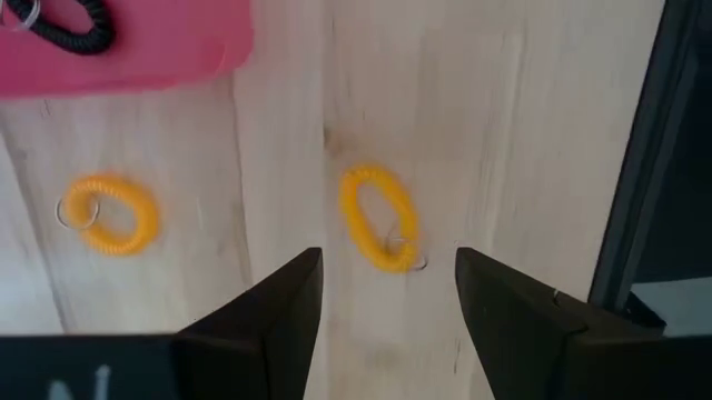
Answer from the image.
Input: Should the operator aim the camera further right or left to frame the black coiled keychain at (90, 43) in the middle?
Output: left
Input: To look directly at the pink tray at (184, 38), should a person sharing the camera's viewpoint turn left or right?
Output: left
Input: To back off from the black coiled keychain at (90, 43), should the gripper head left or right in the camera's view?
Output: right
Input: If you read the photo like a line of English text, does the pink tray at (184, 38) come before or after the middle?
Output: before
